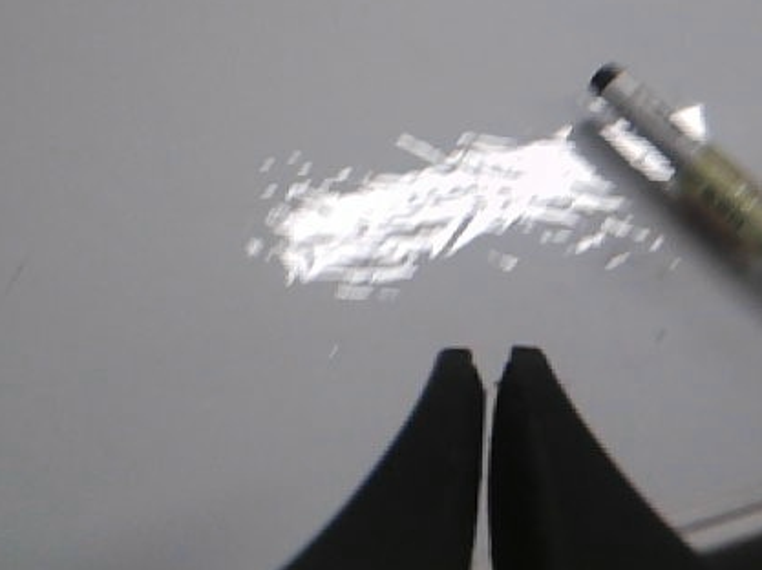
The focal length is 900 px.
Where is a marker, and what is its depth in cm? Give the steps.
Location: (709, 183)
Endpoints: (709, 222), (750, 175)
Span in pixels = √((750 − 709)² + (222 − 175)²) = 62 px
Real span ≈ 2.4 cm
Depth = focal length × real span ÷ span in pixels = 900 × 2.4 ÷ 62 = 34.8 cm
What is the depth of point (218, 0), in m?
0.357
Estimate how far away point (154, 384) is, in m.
0.280
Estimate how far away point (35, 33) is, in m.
0.335
